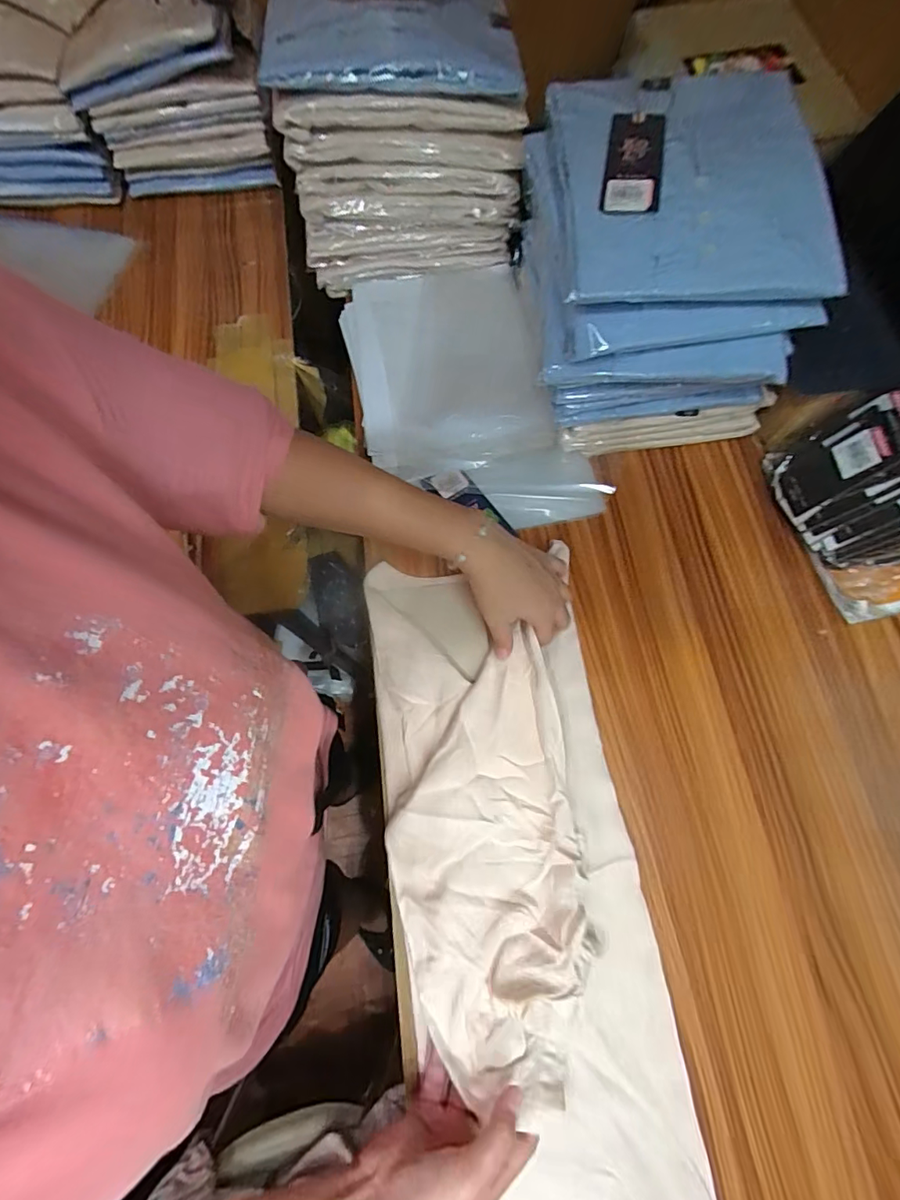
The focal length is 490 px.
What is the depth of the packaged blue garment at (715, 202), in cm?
41.4
